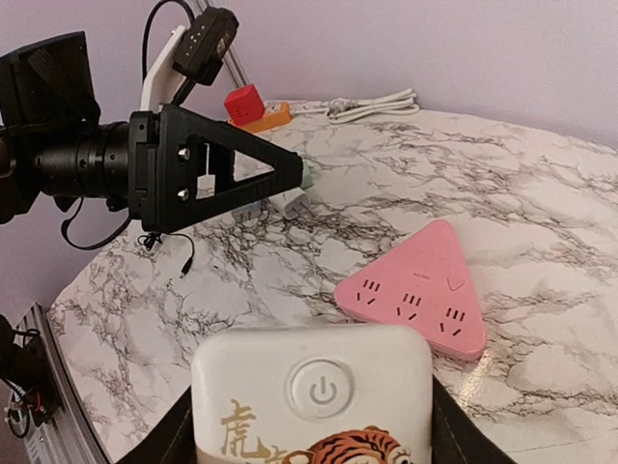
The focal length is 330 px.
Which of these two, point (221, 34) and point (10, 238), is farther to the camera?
point (10, 238)

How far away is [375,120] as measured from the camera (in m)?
0.56

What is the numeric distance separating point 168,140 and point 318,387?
13.8cm

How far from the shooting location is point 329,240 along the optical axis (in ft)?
1.34

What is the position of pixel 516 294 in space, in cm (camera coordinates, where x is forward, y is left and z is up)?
(27.6, -21.0, -6.3)

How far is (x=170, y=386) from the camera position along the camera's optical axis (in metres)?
0.33

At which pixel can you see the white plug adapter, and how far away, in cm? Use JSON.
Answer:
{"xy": [291, 202], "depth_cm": 44.1}

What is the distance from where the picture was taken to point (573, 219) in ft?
0.98

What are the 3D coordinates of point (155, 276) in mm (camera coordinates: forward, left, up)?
(473, 221, -72)

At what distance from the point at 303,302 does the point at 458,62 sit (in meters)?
0.44

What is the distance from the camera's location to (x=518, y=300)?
27.1 cm

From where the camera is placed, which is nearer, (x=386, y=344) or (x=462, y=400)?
(x=386, y=344)

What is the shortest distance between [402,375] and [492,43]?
51.9 centimetres

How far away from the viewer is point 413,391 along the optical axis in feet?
0.22

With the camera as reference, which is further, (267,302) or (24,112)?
(267,302)

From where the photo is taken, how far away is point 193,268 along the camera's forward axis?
0.46 metres

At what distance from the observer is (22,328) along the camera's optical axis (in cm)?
51.6

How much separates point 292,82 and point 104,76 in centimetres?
42.3
